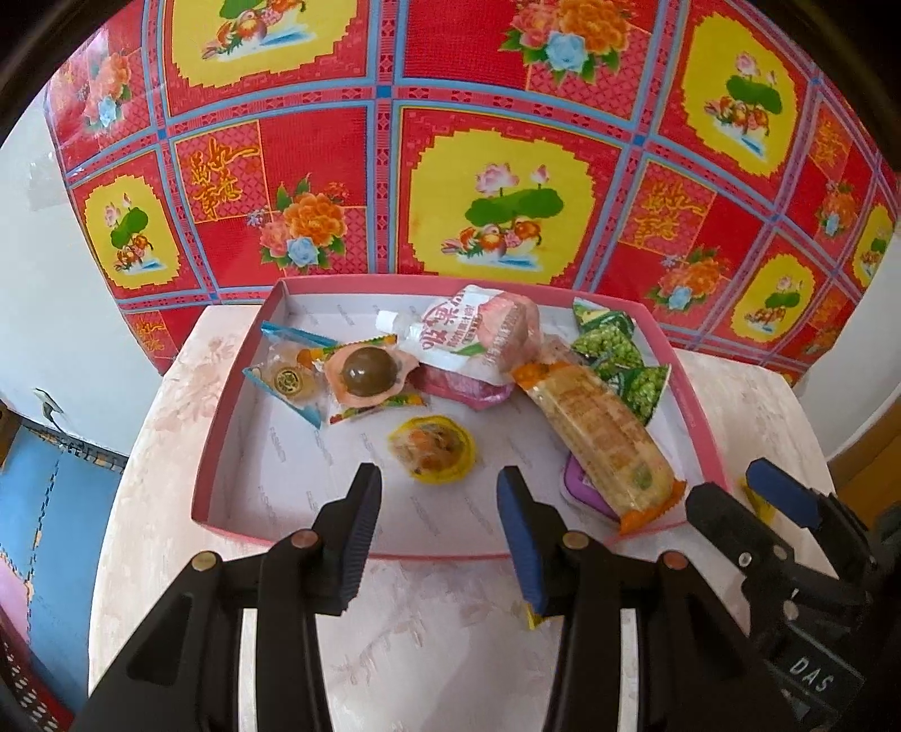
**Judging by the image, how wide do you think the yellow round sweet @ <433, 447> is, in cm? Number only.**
3.4

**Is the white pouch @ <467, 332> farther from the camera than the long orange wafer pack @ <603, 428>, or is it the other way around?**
white pouch

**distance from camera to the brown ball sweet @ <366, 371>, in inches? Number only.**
6.7

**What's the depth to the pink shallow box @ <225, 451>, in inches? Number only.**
6.1

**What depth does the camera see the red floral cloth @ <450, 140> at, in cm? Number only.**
16.1

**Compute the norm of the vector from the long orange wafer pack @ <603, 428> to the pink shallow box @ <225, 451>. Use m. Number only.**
0.193

